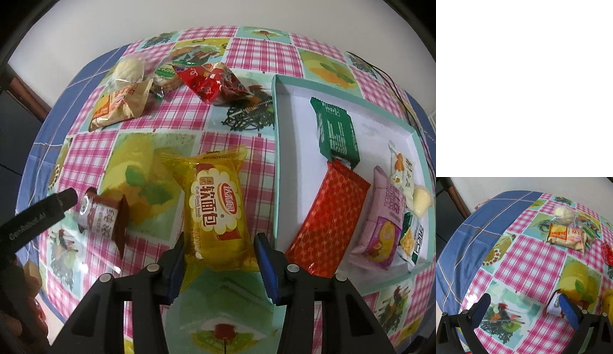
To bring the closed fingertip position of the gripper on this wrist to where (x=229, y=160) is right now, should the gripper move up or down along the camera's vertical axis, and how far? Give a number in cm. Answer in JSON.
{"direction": "up", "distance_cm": 5.9}

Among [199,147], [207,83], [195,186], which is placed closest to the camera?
[195,186]

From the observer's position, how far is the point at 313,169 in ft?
0.49

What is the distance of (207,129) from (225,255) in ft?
0.44

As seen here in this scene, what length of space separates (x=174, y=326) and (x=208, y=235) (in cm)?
11.2

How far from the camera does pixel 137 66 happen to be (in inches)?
7.39

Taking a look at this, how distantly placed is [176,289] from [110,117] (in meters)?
0.22

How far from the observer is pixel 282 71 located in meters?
0.19

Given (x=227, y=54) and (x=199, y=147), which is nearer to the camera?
(x=199, y=147)

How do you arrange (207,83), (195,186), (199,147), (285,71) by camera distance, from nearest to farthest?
(195,186) < (207,83) < (199,147) < (285,71)

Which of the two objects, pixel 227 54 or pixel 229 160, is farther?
pixel 227 54

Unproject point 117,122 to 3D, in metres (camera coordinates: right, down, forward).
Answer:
(-0.149, -0.100, 0.194)

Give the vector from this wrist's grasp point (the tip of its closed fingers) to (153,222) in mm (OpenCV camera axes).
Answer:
(-67, -7, 22)

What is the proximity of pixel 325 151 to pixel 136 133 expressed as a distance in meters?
0.21

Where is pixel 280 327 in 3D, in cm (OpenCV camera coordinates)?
(5.5, 12.6, 11.1)

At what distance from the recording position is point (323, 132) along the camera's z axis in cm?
13.7

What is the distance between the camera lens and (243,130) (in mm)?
170

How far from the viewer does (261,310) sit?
0.391ft

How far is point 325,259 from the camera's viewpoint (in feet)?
0.39

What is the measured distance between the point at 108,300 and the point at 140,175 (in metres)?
0.14

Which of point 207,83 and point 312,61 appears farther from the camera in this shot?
point 312,61

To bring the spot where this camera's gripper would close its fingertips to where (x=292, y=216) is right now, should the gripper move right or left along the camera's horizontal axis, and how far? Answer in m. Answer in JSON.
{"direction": "right", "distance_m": 0.062}

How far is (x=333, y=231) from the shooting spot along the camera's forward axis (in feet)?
0.40

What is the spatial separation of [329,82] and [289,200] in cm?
21.0

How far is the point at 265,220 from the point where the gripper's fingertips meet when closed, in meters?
0.04

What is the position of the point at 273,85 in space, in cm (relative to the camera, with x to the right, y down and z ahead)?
(5.8, -11.8, 15.2)

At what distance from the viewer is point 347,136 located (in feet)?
0.42
